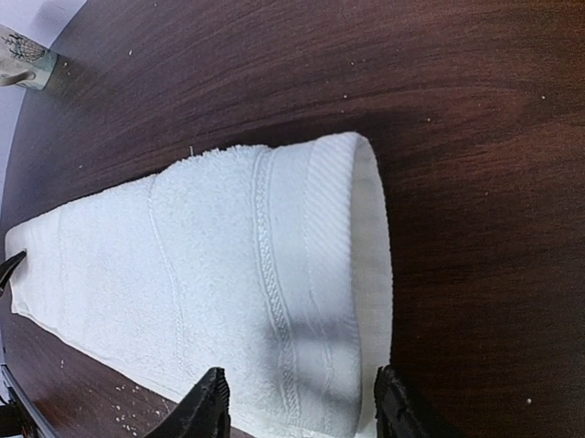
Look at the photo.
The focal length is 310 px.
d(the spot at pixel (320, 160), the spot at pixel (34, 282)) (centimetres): 37
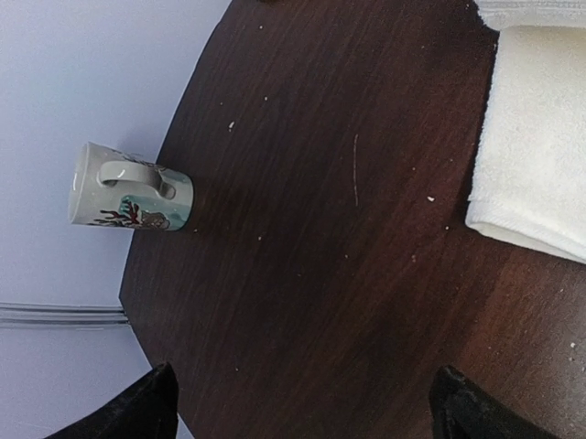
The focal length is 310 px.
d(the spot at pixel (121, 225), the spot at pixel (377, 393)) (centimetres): 30
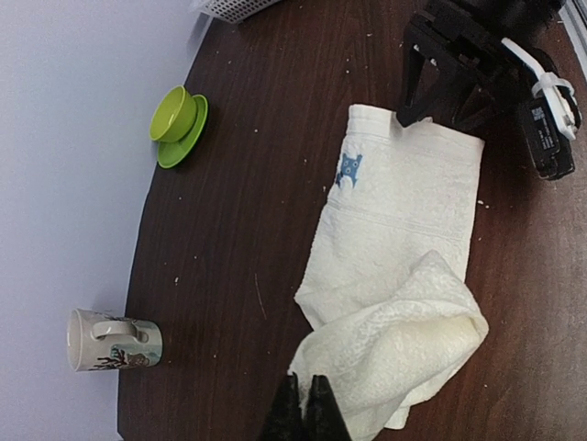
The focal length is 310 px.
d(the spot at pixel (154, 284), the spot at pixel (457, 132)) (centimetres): 49
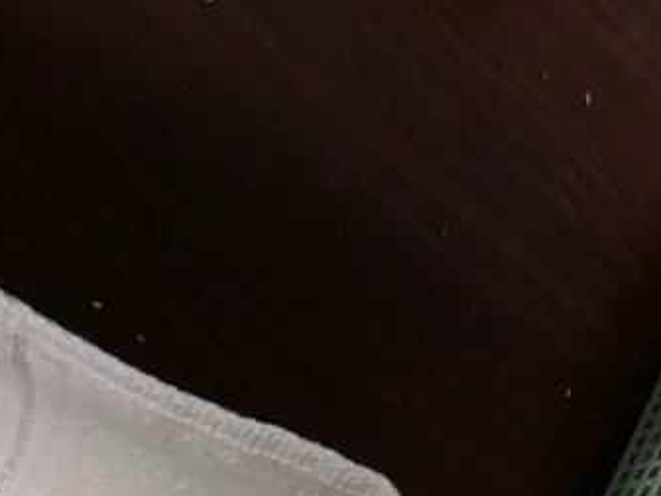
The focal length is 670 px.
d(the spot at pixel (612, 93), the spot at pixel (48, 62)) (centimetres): 32
